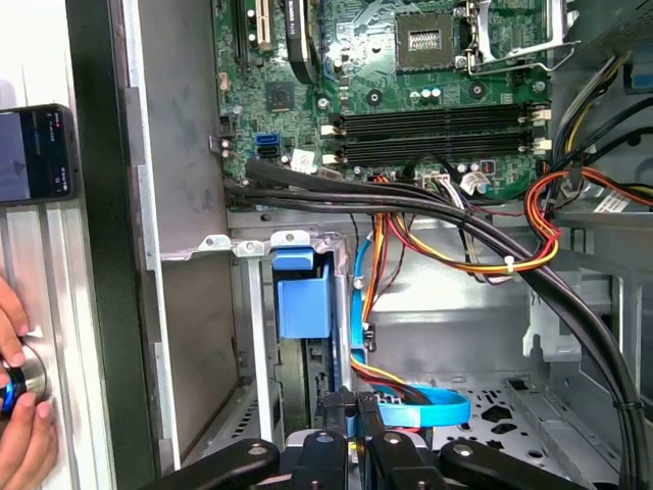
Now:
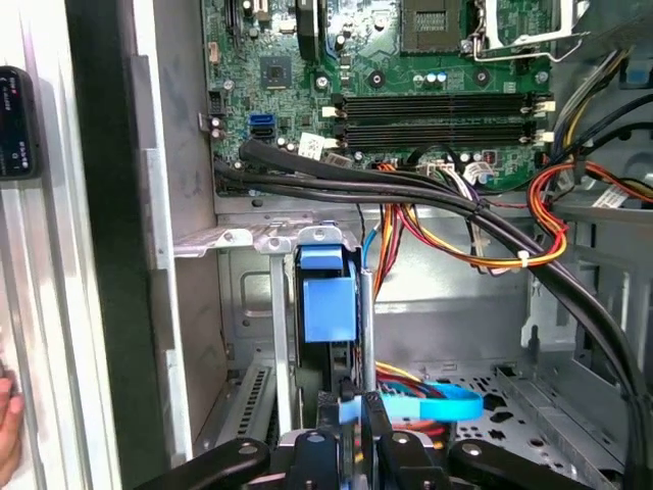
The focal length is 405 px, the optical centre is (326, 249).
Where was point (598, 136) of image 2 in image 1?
[602, 142]
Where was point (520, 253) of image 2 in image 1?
[506, 258]
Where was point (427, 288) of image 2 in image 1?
[434, 299]
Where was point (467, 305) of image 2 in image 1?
[475, 316]
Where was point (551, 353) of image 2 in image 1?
[557, 364]
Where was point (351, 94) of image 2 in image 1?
[350, 112]
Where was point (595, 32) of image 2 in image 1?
[585, 40]
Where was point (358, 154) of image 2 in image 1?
[357, 169]
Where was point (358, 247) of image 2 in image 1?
[330, 251]
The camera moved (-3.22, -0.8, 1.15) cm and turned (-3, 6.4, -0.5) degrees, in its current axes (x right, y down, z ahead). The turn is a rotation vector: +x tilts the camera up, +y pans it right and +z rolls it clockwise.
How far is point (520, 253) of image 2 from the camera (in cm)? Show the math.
Same point in image 1: (506, 258)
Lens distortion: small
Corrected for the turn = (506, 258) rotated by (3, -6.4, 0.5) degrees = (454, 238)
Disparity in x = 454 - 520 = -66 px
Pixels from centre = 454 - 326 = 128 px
Depth = (focal length * move right - pixels from centre * move ahead) / disparity = (405 * (-3.22) - 128 * 1.15) / (-66) = (-1304.1 - 147.2) / (-66) = -1451.3 / (-66) = 22.0 cm
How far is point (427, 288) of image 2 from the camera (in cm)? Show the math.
Same point in image 1: (434, 299)
Lens distortion: small
Corrected for the turn = (434, 299) rotated by (3, -6.4, 0.5) degrees = (386, 277)
Disparity in x = 386 - 427 = -41 px
Pixels from centre = 386 - 326 = 60 px
Depth = (focal length * move right - pixels from centre * move ahead) / disparity = (405 * (-3.22) - 60 * 1.15) / (-41) = (-1304.1 - 69) / (-41) = -1373.1 / (-41) = 33.5 cm
